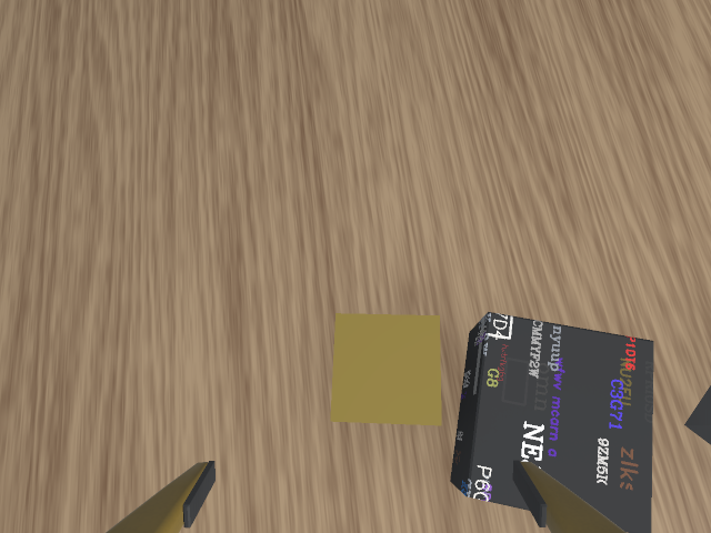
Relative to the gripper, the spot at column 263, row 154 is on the left.
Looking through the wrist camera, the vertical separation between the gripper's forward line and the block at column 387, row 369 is 0.5 cm up.
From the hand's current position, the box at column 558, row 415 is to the right.
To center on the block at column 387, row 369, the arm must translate right.
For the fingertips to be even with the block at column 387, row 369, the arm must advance 7.0 cm.
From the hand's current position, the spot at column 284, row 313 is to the left.
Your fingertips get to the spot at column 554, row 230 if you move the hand 10.5 cm to the right, 5.9 cm up and 14.0 cm forward.
